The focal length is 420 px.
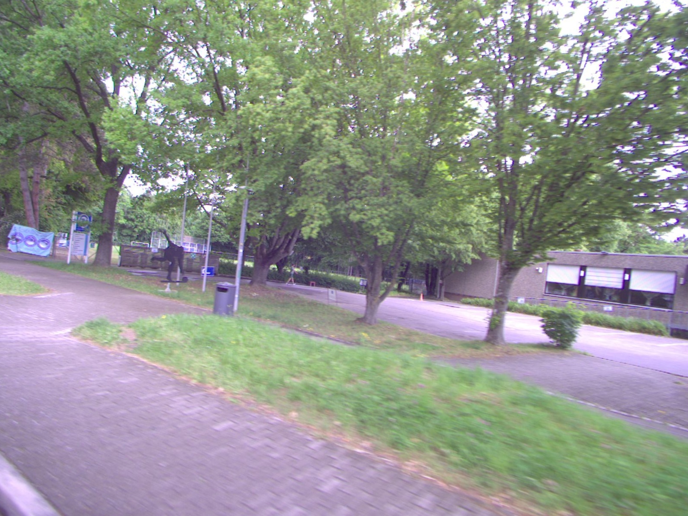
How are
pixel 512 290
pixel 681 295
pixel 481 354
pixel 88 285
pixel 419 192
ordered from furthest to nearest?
1. pixel 681 295
2. pixel 88 285
3. pixel 419 192
4. pixel 512 290
5. pixel 481 354

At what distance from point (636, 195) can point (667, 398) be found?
4.28 metres

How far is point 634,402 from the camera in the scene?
8756mm

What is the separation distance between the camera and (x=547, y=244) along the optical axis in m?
12.2

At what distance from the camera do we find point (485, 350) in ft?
39.9

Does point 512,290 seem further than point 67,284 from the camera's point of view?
No

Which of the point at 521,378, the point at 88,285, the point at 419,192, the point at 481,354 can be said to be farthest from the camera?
the point at 88,285

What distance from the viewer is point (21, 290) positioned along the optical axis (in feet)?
36.4

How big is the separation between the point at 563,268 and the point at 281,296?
68.0 feet

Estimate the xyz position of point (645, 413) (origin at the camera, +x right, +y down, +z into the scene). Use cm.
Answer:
(560, 278, 816)

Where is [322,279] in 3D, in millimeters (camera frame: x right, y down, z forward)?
(-2095, 1970, 40788)

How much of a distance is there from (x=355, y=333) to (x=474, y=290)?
84.2 feet

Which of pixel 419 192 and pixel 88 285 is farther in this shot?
pixel 88 285

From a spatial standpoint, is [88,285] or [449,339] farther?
[88,285]

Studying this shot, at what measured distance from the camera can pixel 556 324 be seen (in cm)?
1438

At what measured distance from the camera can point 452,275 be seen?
3800 centimetres

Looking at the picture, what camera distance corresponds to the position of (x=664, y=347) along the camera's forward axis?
18.7 m

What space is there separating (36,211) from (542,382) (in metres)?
33.7

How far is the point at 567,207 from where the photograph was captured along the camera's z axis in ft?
32.4

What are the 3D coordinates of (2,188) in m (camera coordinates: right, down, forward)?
(-23.54, -4.63, 28.05)

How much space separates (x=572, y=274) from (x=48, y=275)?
30.7 metres

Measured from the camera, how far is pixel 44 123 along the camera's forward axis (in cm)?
1837

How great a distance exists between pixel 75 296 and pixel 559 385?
1287 centimetres
